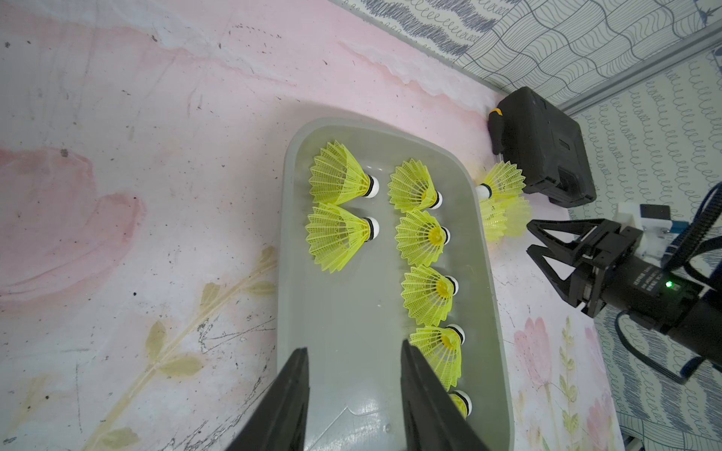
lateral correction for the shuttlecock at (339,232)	left
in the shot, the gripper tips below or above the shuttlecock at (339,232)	below
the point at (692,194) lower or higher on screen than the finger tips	higher
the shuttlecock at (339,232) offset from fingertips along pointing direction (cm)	14.9
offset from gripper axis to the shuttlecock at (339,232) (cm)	1.5 to the left / 3.2 down
